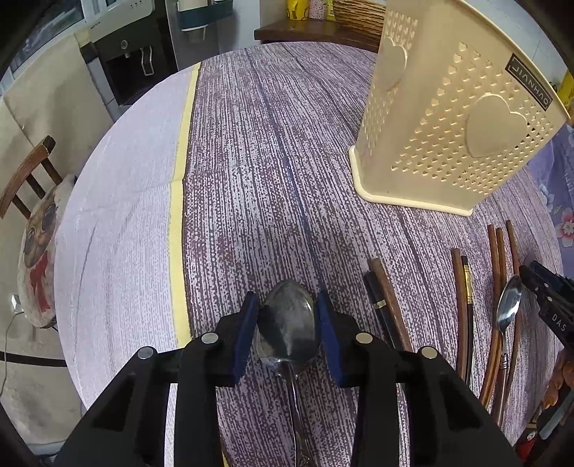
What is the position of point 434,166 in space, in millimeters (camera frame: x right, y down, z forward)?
(99, -50, 118)

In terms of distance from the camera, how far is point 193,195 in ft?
0.514

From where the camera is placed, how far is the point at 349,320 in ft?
0.283

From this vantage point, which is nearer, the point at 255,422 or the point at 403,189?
the point at 255,422

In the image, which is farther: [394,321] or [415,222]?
[415,222]

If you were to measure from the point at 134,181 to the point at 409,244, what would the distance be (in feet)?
0.785

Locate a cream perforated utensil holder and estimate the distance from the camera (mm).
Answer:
(448,119), 79 mm

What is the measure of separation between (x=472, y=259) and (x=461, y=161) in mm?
92

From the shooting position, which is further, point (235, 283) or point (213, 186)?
point (213, 186)

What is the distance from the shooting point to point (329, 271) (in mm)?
137

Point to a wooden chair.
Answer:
(28, 179)

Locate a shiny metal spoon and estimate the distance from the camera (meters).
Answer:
(287,323), 0.105 meters

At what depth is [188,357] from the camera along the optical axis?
2.44 inches

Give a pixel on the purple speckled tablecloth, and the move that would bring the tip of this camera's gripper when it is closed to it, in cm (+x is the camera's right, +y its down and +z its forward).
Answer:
(250, 161), offset (-3.0, -9.9, 3.9)

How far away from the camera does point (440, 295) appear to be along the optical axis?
131mm

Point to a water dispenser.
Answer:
(125, 60)

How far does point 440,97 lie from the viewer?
6.9cm

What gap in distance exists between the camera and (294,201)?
15.7cm

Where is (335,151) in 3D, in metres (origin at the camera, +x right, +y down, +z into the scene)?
(0.043, -0.079, 0.180)

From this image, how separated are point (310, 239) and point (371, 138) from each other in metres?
0.083

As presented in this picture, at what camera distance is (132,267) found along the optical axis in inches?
5.15

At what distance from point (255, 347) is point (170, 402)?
0.073m
